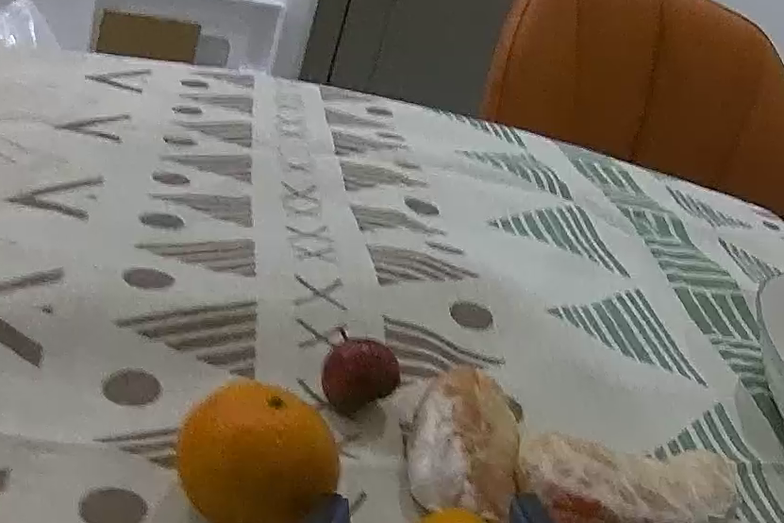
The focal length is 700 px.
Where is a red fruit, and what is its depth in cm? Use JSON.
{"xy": [358, 371], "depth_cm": 22.0}
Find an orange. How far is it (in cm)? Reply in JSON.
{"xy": [258, 456], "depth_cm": 16.2}
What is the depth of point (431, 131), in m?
0.46
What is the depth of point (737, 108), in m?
0.80
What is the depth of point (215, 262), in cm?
26.0
